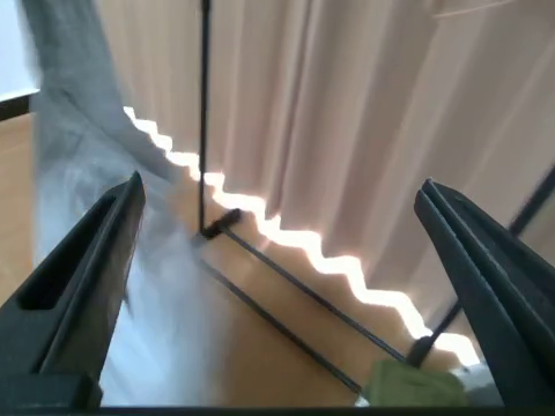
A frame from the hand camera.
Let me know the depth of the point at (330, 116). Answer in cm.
102.0 centimeters
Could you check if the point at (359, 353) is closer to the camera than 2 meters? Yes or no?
Yes
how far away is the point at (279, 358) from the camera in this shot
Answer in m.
1.006 meters
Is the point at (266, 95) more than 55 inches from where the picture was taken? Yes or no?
No
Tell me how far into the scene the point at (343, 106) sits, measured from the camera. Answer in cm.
99.0 centimeters
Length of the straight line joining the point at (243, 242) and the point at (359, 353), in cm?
50.4 centimeters
